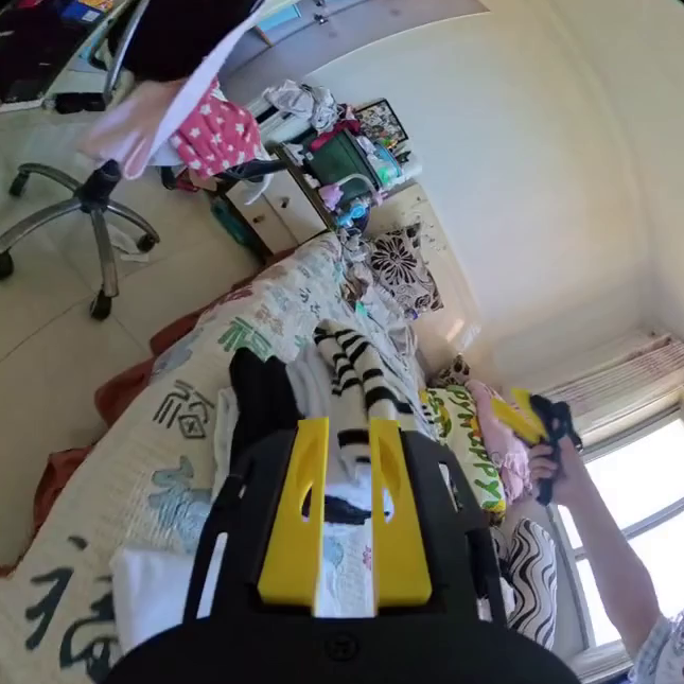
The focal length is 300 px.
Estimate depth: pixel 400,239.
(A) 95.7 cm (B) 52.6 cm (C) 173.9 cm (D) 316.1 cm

(C) 173.9 cm

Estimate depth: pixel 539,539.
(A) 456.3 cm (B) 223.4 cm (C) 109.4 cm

(C) 109.4 cm

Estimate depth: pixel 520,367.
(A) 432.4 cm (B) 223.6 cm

(B) 223.6 cm

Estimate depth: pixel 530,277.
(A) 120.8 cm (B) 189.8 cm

(B) 189.8 cm

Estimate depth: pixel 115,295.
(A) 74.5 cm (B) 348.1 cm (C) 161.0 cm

(A) 74.5 cm

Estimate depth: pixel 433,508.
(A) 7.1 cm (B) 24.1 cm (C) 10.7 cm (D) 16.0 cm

(A) 7.1 cm

